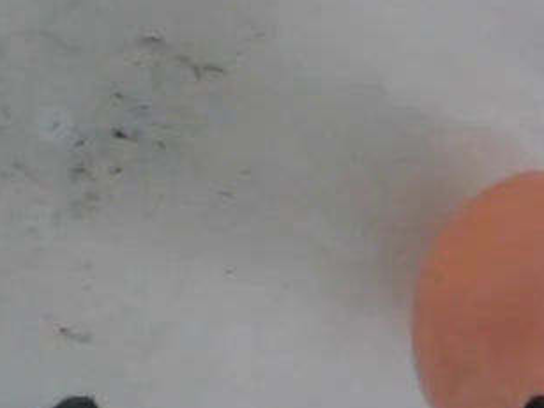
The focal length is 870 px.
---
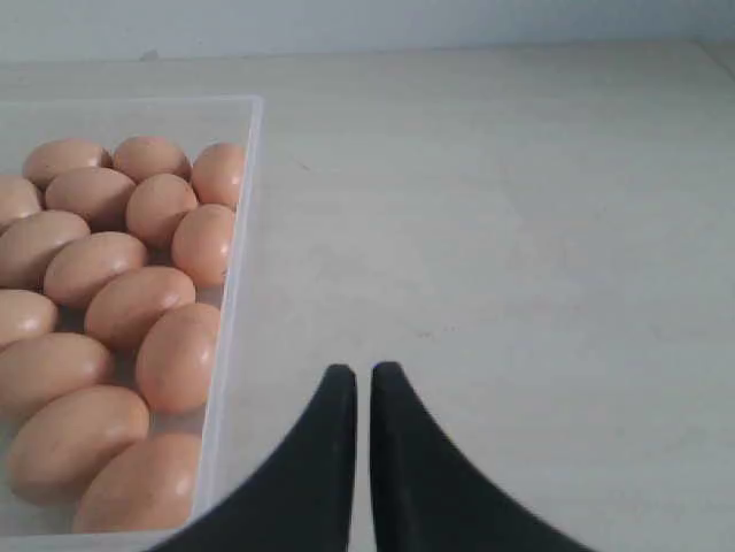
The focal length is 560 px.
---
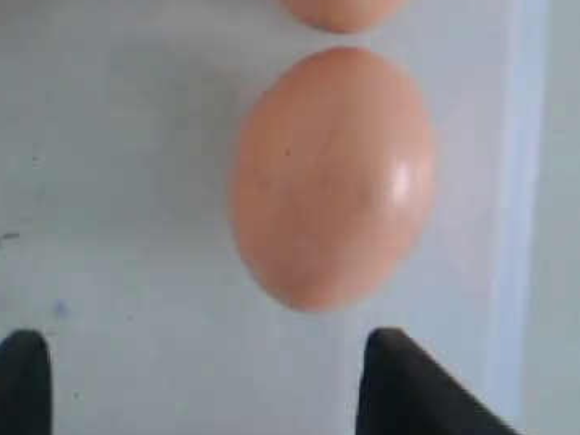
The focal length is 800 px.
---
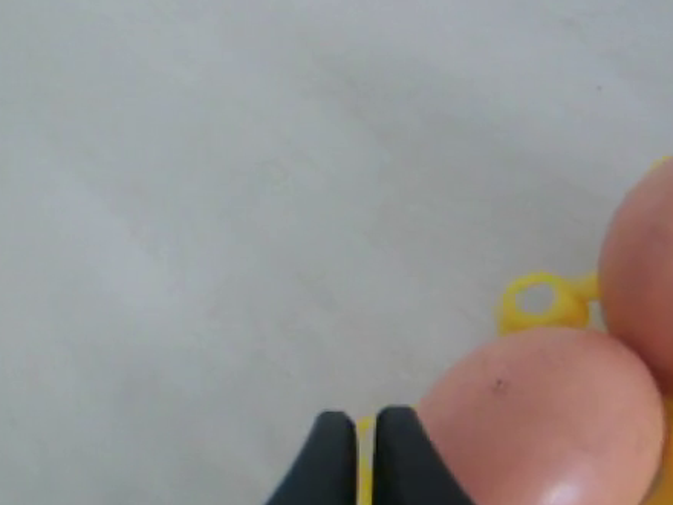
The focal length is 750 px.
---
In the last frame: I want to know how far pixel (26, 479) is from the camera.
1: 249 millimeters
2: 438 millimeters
1: 249 millimeters
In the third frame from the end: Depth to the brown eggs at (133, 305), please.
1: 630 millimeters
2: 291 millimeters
2: 291 millimeters
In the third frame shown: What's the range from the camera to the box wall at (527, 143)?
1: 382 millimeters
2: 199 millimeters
2: 199 millimeters
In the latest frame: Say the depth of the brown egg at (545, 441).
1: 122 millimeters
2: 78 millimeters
1: 122 millimeters
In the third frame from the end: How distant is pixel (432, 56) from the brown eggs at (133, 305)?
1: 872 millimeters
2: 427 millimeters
2: 427 millimeters
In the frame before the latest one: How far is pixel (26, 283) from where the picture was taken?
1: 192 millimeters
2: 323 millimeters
1: 192 millimeters
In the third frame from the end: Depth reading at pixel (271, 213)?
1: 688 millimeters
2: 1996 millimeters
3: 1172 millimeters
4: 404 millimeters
4: 404 millimeters
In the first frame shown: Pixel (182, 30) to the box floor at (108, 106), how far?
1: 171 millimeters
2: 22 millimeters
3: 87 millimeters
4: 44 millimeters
2: 22 millimeters
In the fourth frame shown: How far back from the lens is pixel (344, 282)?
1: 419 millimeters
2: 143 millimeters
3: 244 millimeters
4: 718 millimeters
3: 244 millimeters
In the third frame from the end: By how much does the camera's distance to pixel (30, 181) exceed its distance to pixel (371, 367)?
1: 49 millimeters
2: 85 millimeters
2: 85 millimeters
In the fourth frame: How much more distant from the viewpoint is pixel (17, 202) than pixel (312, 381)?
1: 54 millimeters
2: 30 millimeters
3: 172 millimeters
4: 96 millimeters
4: 96 millimeters
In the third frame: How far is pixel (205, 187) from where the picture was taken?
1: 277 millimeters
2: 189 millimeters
2: 189 millimeters
